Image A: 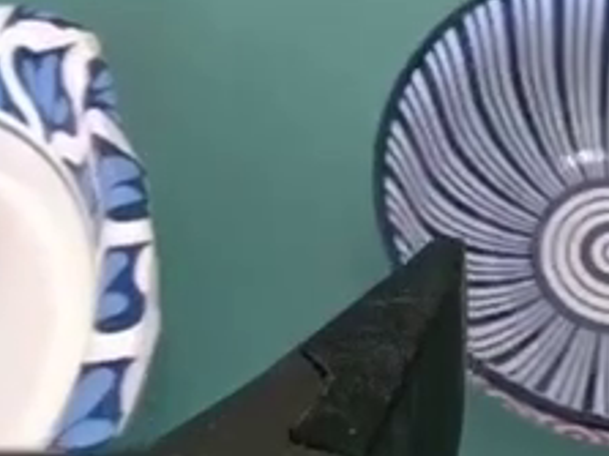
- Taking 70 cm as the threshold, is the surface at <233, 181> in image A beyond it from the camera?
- nope
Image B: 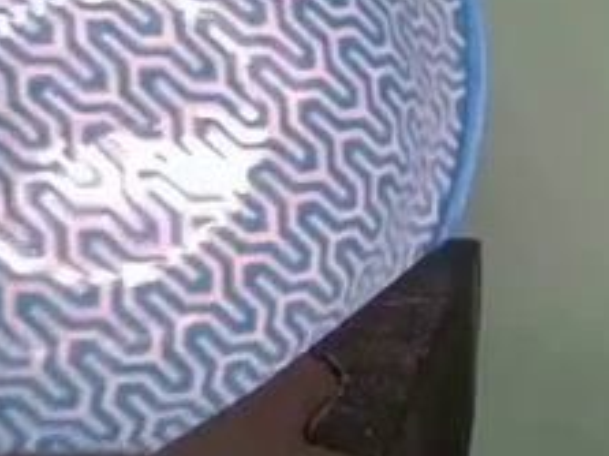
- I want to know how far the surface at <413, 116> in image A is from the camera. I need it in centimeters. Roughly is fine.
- Its depth is about 21 cm.
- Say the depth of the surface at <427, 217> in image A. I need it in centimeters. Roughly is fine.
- It's about 21 cm away.
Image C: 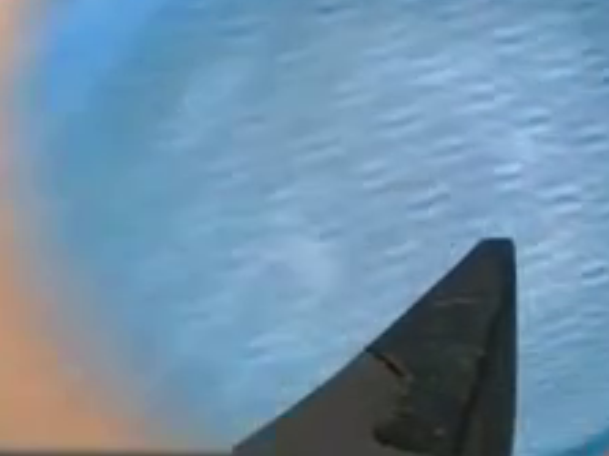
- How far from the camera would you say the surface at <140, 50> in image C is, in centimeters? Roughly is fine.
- That's 16 cm.
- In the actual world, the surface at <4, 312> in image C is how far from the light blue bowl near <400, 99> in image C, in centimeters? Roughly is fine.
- Best guess: 11 cm.
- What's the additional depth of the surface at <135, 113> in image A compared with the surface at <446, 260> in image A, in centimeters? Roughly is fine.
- It's 19 cm farther away.
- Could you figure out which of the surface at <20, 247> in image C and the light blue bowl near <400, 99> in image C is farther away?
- The surface at <20, 247> in image C, I'd say.
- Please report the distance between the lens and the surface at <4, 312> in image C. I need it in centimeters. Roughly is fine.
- Estimated at 22 cm.
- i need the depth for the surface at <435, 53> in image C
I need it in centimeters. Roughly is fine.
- Approximately 15 cm.
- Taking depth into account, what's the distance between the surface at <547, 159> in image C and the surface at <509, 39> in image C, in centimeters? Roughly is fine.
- The distance is about 2 cm.
